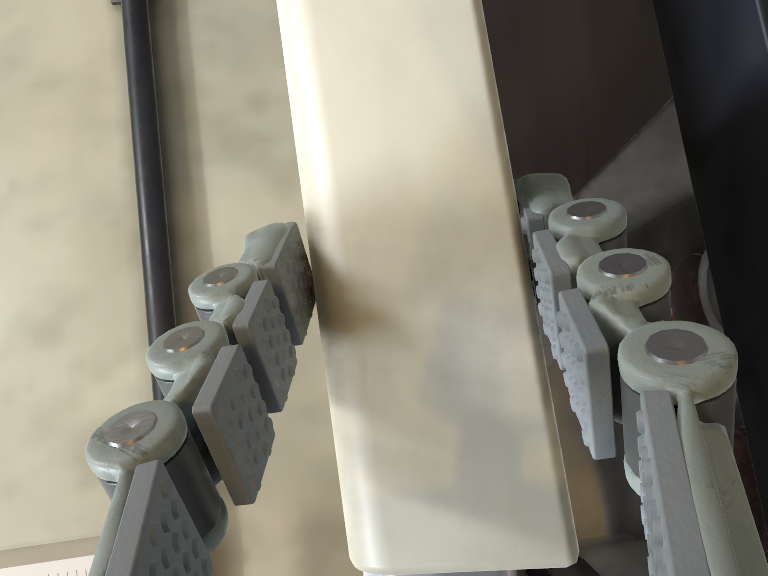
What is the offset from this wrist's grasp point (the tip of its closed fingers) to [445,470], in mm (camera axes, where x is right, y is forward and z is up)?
(8, -10, -42)

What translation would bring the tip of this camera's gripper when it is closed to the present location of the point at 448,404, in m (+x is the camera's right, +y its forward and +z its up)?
(0.008, -0.009, -0.028)

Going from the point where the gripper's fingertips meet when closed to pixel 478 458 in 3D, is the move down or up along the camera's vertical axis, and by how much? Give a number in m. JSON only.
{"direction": "down", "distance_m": 0.038}

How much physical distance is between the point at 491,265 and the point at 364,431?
46 mm

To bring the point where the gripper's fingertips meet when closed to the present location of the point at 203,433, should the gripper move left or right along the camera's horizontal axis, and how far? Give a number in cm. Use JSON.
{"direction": "left", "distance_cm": 3.4}

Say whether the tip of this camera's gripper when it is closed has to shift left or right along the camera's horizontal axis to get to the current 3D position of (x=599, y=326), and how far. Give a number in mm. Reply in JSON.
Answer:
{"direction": "right", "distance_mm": 29}

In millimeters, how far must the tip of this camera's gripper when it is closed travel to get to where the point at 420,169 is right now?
24

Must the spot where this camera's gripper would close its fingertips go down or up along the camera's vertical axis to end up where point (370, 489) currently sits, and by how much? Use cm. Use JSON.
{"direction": "down", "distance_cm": 4.7}

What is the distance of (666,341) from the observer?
90mm

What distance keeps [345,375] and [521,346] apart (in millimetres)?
40

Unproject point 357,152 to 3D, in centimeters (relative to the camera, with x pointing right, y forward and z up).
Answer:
(-0.6, 15.3, 3.1)

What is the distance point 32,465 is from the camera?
3.269 ft

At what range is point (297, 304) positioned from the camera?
15.5 cm

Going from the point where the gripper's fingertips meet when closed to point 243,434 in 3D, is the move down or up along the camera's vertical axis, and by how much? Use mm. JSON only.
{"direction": "down", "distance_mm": 28}

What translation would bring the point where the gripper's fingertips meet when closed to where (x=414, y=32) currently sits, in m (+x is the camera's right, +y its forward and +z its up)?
(0.001, 0.001, 0.055)

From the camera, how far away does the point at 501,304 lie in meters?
0.139

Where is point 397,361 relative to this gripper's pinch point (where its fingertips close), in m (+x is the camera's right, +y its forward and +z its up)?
(-0.002, -0.004, -0.019)

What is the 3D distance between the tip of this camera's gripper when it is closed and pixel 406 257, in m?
0.005

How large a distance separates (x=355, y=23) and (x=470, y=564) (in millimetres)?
124

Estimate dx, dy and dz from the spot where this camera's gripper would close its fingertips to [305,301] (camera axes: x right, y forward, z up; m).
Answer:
(-0.025, 0.010, -0.006)
